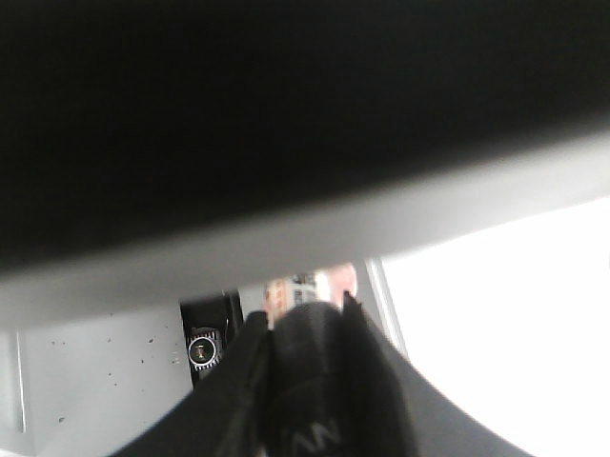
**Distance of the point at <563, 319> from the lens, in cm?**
26.2 cm.

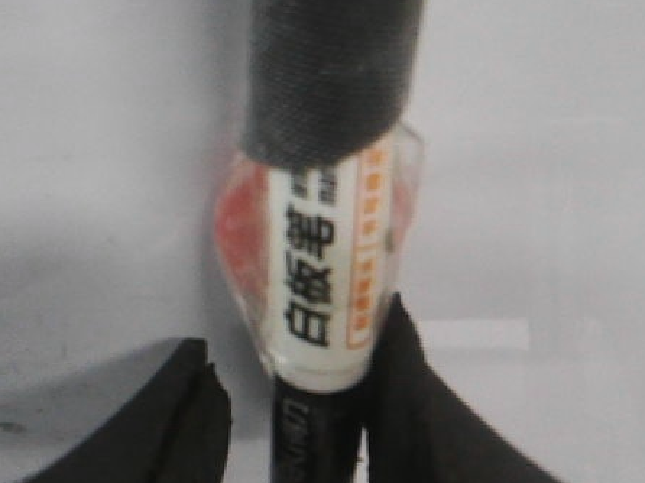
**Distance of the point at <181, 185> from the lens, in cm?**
10.8 cm.

